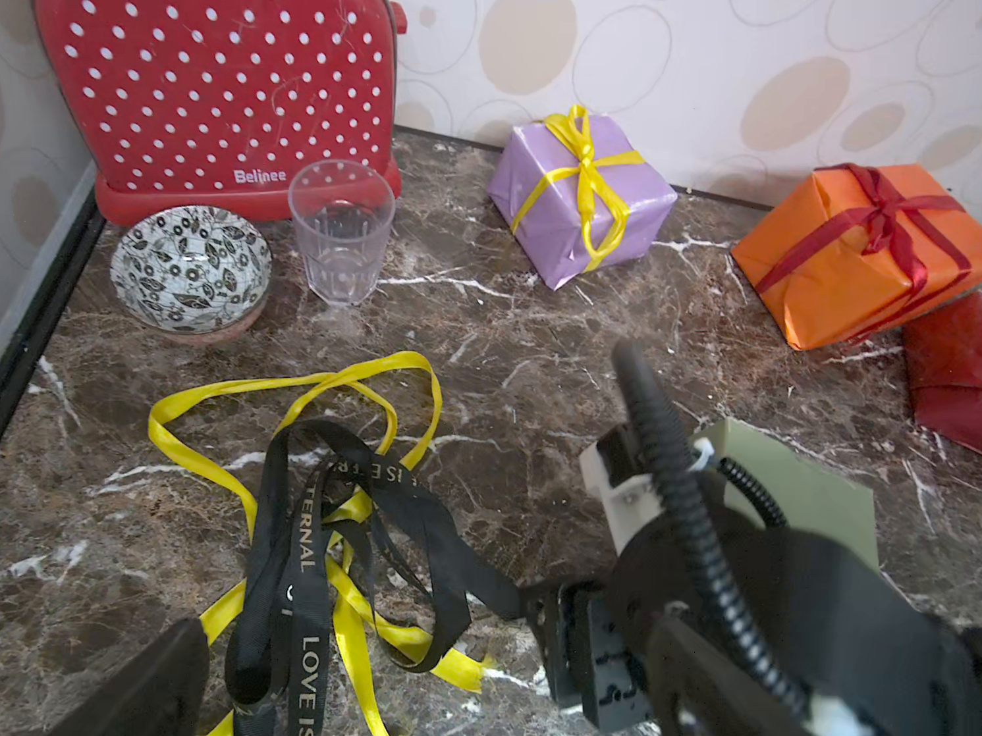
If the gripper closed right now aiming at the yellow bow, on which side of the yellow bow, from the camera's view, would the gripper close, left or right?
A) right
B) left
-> B)
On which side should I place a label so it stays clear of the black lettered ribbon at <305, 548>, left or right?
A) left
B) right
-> B)
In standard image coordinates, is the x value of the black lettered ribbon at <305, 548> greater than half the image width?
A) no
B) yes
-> A)
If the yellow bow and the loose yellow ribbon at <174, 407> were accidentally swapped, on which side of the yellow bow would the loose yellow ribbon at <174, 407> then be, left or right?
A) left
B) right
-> B)
